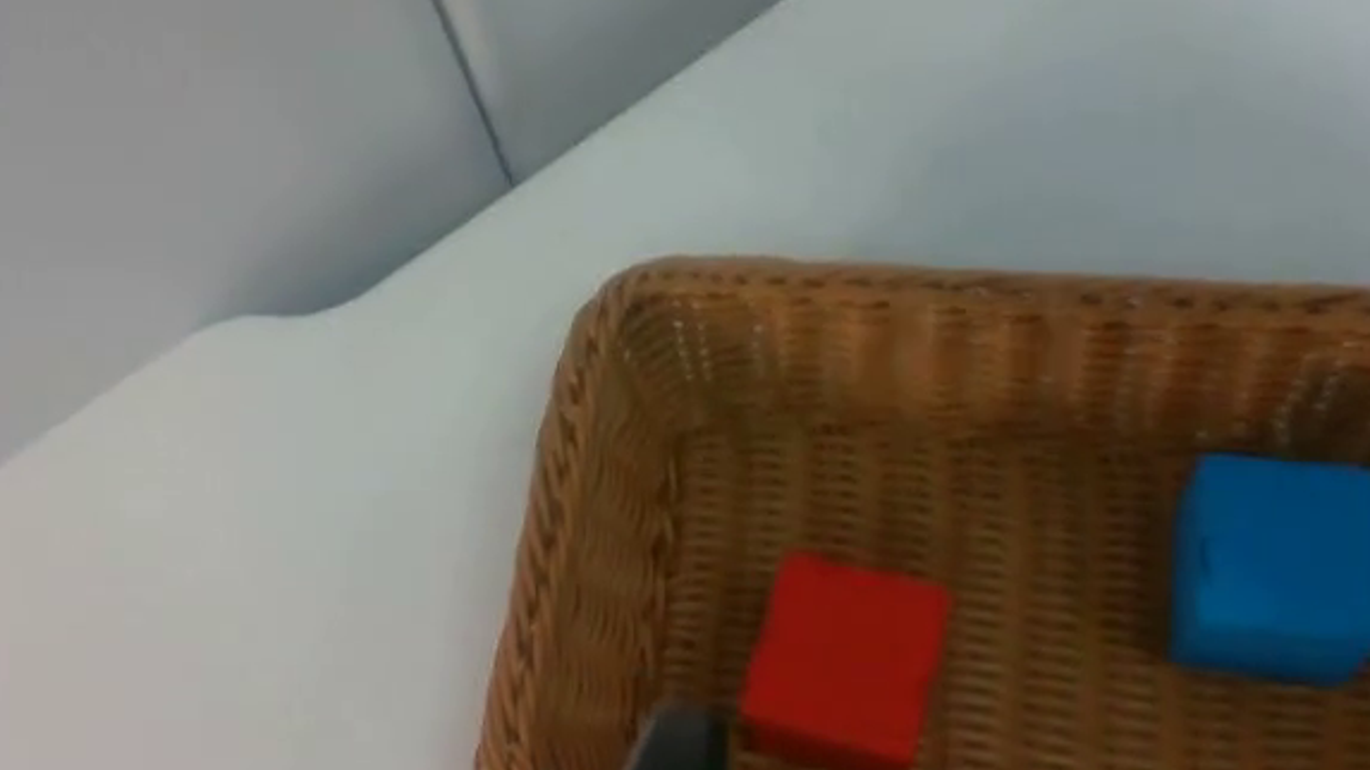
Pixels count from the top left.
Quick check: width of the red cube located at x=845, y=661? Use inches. Approximately 1.9 in.
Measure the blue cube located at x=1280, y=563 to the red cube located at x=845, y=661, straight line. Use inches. 4.8 in
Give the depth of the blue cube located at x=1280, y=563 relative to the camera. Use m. Around 0.405 m.
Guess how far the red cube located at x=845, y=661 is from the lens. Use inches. The depth is 16.0 in.
